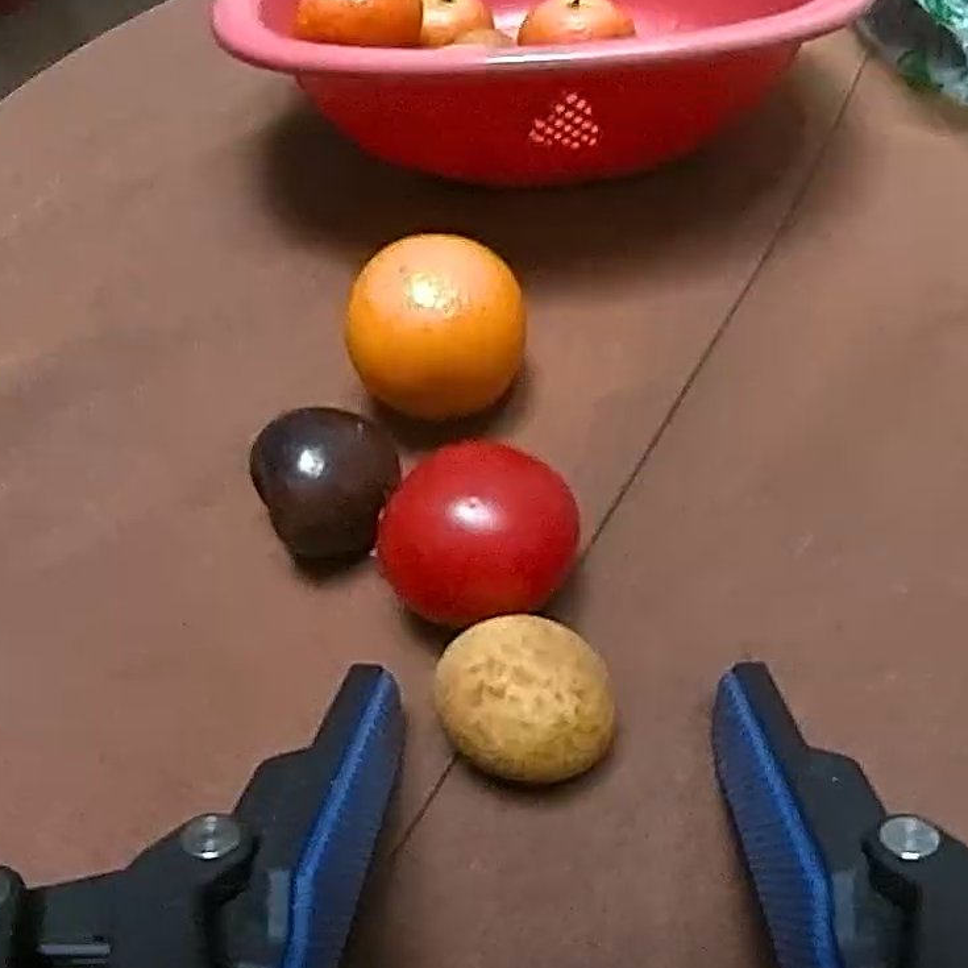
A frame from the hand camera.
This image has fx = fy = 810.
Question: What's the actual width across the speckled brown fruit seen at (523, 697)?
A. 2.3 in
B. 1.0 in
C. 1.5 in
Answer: B.

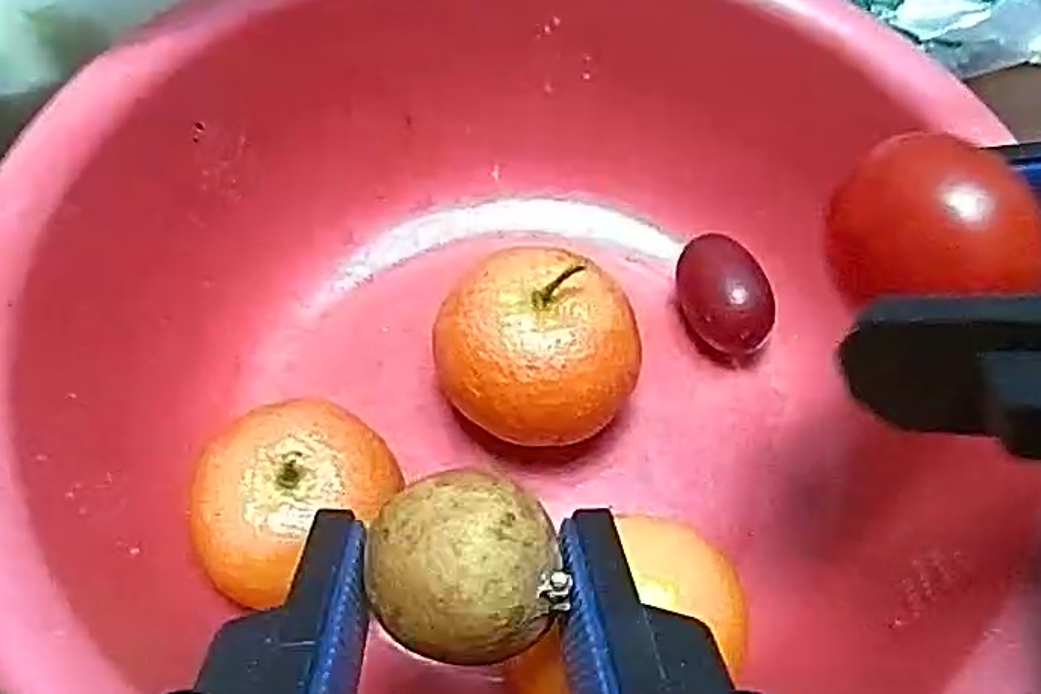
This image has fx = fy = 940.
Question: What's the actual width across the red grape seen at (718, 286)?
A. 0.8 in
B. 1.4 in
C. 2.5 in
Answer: A.

